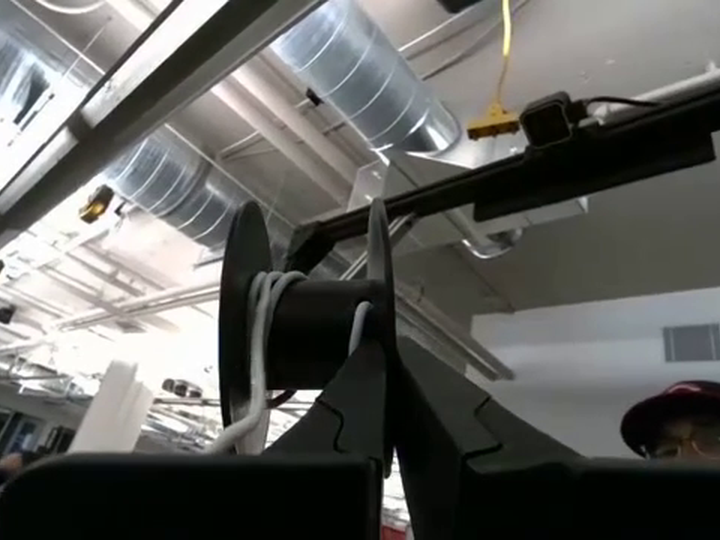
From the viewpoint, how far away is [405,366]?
0.283 feet

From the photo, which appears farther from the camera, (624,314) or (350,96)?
(624,314)

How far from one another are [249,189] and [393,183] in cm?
128.9

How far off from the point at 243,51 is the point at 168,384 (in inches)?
185.66

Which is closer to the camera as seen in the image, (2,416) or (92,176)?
(92,176)

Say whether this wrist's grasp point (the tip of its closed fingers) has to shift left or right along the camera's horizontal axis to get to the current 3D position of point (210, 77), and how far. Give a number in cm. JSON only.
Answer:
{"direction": "left", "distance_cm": 42.6}

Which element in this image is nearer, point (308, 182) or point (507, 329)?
point (308, 182)

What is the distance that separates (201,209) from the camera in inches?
109.15

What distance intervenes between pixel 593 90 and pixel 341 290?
235.8 centimetres

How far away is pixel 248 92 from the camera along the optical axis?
2.323 metres

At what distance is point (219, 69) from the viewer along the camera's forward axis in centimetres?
132.1

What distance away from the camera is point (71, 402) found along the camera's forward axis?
514.0 cm

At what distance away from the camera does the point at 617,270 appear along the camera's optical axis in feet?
10.795

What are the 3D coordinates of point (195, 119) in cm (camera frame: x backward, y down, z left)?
(-274.3, -86.3, 94.4)

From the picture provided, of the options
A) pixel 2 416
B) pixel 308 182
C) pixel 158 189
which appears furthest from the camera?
pixel 2 416

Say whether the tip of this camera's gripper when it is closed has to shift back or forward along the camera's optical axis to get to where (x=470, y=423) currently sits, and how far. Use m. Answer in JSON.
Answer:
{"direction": "back", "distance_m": 0.043}

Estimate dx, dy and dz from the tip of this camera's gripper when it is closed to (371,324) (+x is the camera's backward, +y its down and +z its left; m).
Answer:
(-0.008, -0.007, 0.002)

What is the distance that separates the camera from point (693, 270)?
3.115m

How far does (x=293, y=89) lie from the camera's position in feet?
7.817

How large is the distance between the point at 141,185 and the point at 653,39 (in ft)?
7.923

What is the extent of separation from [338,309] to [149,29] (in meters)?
1.505

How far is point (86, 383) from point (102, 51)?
4149 millimetres

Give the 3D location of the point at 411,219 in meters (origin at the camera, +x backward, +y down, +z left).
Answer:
(-0.699, -0.071, -0.072)

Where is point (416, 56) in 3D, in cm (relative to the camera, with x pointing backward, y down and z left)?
(-215.4, -93.9, -24.4)

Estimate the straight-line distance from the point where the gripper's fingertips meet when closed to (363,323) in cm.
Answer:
1.1

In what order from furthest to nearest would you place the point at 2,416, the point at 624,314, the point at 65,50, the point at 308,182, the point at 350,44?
the point at 2,416
the point at 624,314
the point at 308,182
the point at 65,50
the point at 350,44

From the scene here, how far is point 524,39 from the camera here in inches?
78.07
